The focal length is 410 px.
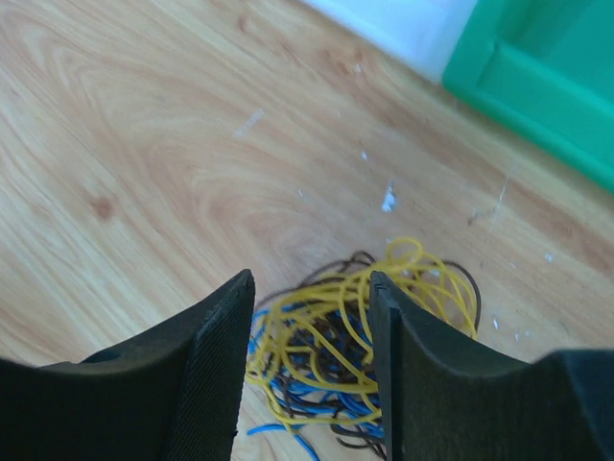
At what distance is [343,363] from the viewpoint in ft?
0.662

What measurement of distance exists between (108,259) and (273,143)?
12.1 centimetres

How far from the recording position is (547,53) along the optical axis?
0.658 feet

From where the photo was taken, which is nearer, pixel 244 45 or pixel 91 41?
pixel 244 45

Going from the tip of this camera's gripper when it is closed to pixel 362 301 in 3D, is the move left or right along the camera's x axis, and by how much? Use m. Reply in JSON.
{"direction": "right", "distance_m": 0.025}

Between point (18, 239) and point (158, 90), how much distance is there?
132 mm

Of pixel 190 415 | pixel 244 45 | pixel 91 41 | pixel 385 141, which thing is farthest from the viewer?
pixel 91 41

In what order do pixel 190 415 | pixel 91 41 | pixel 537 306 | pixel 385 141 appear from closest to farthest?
pixel 190 415, pixel 537 306, pixel 385 141, pixel 91 41

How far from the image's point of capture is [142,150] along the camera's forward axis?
258 millimetres

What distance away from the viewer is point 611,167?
0.157 m

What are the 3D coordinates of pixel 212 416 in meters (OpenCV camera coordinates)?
(-0.022, 0.043, 0.096)

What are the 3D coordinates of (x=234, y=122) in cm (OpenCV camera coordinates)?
(-4.2, -6.3, 24.4)

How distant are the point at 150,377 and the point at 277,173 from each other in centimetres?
17.8

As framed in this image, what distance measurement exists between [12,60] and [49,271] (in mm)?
156

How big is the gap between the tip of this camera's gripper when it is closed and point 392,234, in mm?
76

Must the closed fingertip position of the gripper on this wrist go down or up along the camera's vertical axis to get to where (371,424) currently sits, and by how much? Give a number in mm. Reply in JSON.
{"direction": "down", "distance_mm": 75}

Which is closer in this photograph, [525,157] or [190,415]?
[190,415]

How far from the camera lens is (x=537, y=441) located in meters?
0.038

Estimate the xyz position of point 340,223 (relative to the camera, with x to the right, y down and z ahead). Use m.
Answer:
(0.018, -0.004, 0.219)

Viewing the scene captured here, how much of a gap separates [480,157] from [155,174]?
0.185 m

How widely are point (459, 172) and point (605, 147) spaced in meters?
0.065

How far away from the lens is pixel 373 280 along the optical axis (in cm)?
13.5

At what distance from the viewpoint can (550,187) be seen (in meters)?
0.194

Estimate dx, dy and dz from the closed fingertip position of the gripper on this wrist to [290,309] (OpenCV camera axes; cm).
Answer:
(-1.1, 2.3, 6.8)

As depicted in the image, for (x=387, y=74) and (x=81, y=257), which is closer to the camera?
(x=387, y=74)

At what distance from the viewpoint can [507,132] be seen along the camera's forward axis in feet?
0.666

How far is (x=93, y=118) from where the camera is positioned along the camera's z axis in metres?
0.272
